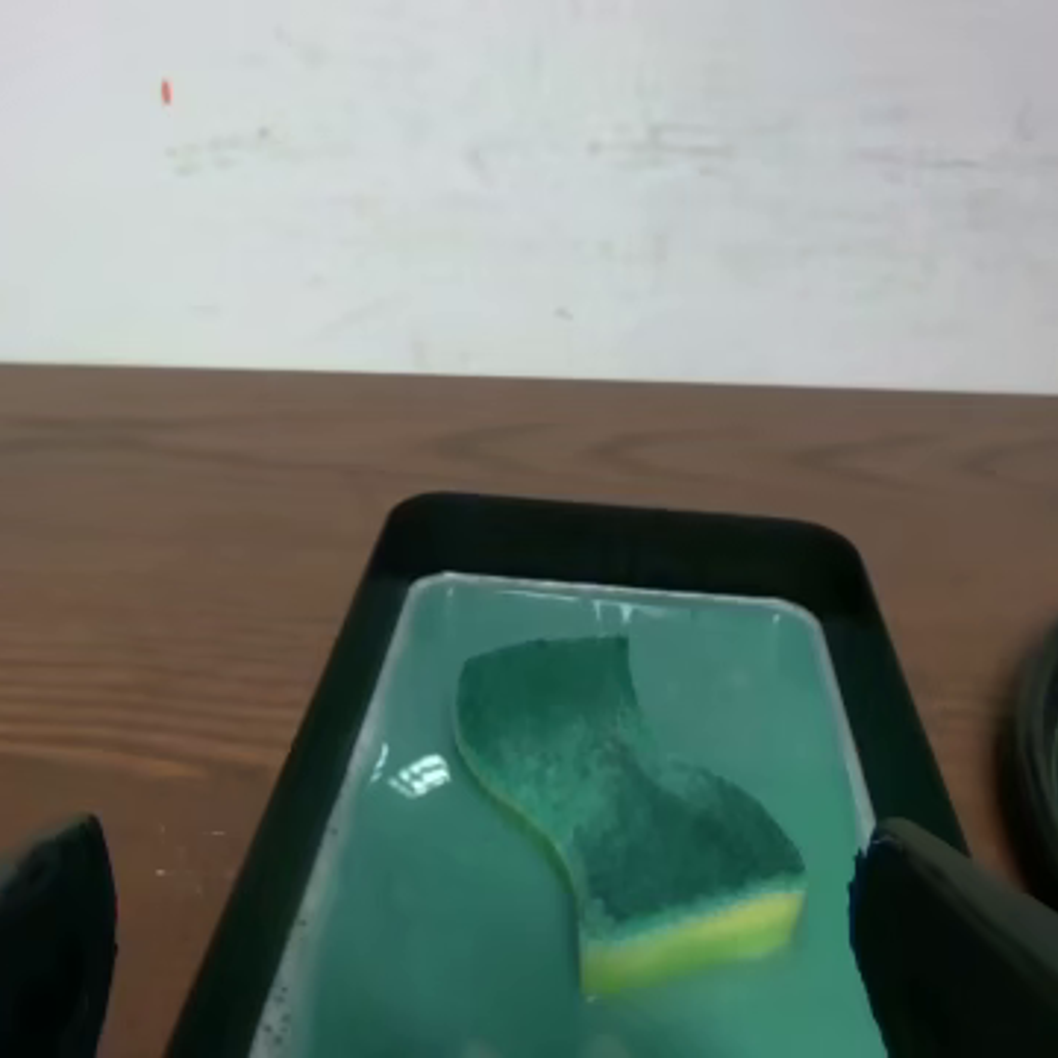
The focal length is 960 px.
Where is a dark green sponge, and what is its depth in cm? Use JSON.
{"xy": [686, 868], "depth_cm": 25.2}
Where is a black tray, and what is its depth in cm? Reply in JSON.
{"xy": [451, 533], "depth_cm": 40.5}
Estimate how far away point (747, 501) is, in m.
0.49
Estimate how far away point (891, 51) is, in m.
0.51
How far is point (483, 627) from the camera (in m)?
0.39
